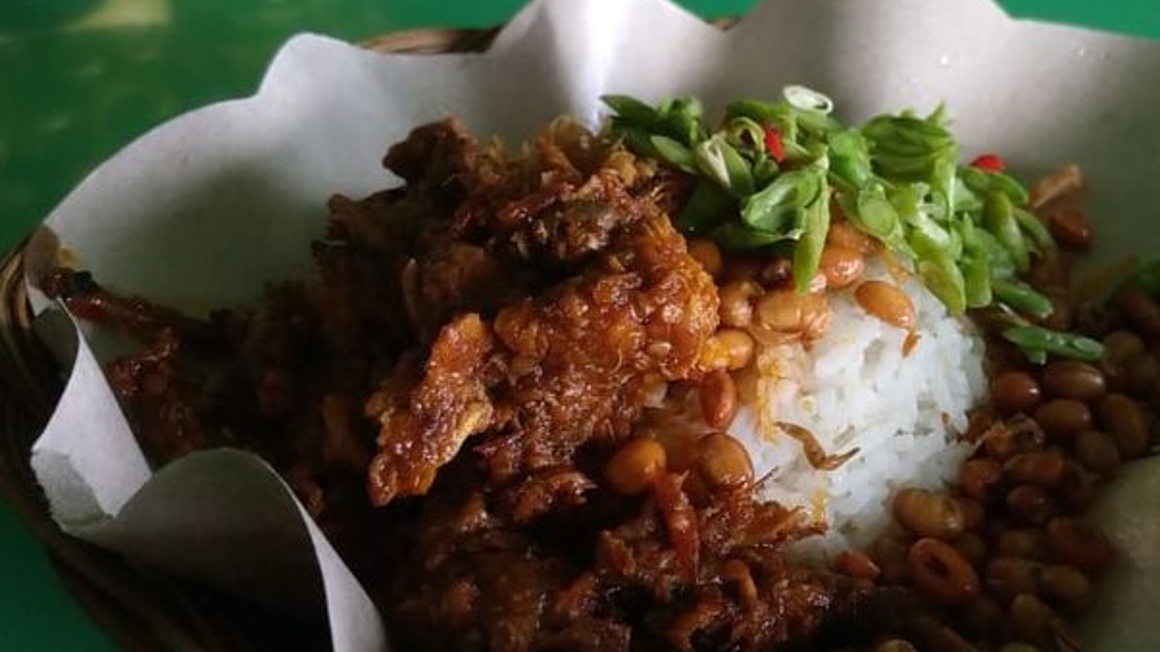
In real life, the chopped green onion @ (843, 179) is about eighty-seven millimetres long.
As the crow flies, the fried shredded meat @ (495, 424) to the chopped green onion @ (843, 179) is eighty-seven millimetres.
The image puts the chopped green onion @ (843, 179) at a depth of four hundred forty-four millimetres.
